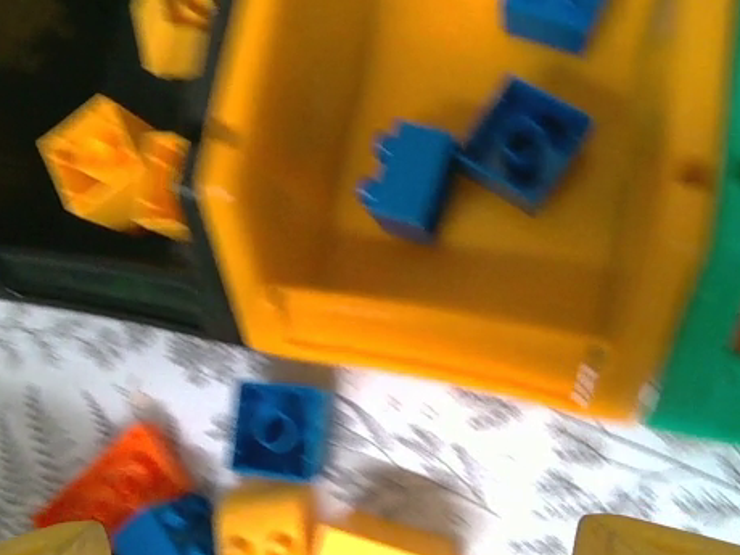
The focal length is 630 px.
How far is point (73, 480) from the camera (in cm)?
26.3
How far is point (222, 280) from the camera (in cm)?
19.1
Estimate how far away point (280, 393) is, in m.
0.217
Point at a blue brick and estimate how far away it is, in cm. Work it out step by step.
Pixel: (282, 420)
Edge pixels: (276, 478), (286, 384)
Span in the image = sqrt((286 - 276)^2 + (478 - 384)^2) = 95 px
Physical span: about 3.2 cm
Depth = focal length * physical span / span in the image = 630 * 3.2 / 95 = 21.2 cm
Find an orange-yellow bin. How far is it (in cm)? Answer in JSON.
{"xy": [367, 23], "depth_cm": 23.4}
